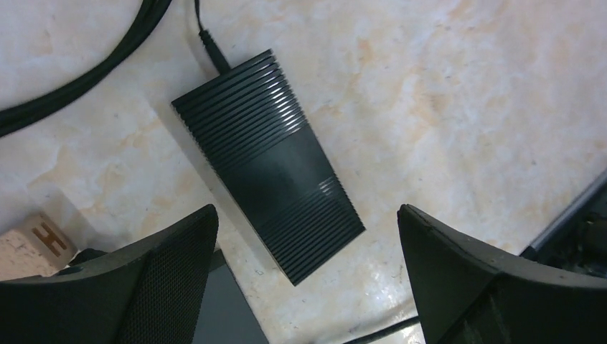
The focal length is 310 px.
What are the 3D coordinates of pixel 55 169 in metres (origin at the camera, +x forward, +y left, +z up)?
(0.173, 0.138, 0.001)

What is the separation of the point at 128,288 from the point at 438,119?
10.51 inches

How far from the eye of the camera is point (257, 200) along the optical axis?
0.633 feet

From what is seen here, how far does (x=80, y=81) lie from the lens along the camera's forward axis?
166 mm

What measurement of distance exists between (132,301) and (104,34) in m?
0.16

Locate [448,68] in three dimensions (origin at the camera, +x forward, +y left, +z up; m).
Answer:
(0.269, -0.127, 0.091)

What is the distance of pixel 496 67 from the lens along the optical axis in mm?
292

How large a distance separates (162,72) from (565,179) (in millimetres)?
434

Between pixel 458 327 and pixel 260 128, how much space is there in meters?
0.14

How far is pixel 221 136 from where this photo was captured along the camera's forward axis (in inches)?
7.05

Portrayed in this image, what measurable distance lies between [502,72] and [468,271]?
0.29 meters

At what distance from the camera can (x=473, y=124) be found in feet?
0.95

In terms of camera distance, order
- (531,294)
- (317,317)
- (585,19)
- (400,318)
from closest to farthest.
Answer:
(531,294) < (317,317) < (400,318) < (585,19)

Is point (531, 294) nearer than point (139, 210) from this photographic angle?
Yes

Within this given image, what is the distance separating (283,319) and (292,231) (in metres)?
0.08

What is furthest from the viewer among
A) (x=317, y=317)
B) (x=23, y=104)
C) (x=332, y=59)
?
(x=317, y=317)

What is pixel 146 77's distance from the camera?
18.4cm

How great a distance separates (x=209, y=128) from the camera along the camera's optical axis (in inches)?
6.94

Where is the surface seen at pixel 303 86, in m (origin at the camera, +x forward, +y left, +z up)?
(0.222, 0.000, 0.061)

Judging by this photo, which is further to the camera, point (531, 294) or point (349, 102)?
point (349, 102)

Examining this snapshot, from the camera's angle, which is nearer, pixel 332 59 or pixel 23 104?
pixel 23 104

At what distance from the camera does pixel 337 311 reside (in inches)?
10.16

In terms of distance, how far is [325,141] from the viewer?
0.23 m
